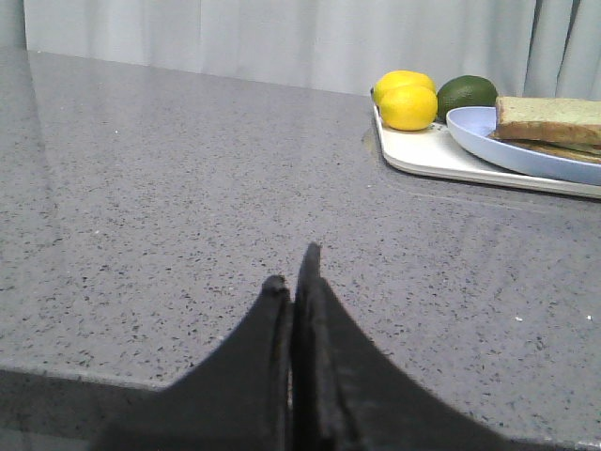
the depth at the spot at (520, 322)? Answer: 25.4 centimetres
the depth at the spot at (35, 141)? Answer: 41.5 centimetres
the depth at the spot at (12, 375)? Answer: 18.8 centimetres
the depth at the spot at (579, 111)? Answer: 49.7 centimetres
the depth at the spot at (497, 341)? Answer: 23.7 centimetres
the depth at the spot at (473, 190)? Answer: 42.7 centimetres
